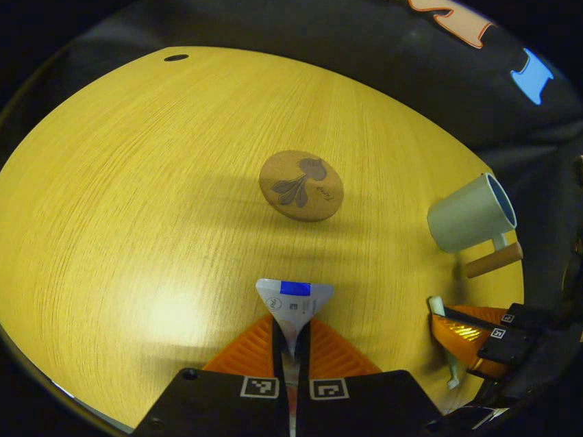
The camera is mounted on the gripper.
(1) Check whether the distance from the camera to the point at [207, 127] is below 400 mm. (Y/N)
Solution: Y.
(2) Need the farther of the point at [159, 150] and the point at [205, 268] from the camera.
Solution: The point at [159, 150].
(3) Give me the depth of the point at [226, 255]. In mm, please. A rough figure will do.
Solution: 151 mm.
(4) Estimate the camera's range to the point at [453, 275]. In mm, please. A rough figure will do.
Solution: 219 mm.
(5) Report the depth value at the point at [165, 328]. In mm, please. A rough figure will do.
Solution: 113 mm.
(6) distance from the point at [453, 275] to the point at [226, 255] in mm? A rough figure will do.
Solution: 271 mm.
(7) How far is it from the point at [309, 120] over to the point at [207, 127] in mm? A rough figure will do.
Solution: 127 mm.
(8) Please tell me the depth of the point at [309, 120] as seen from the camera. In mm, please. A rough figure will do.
Solution: 254 mm.
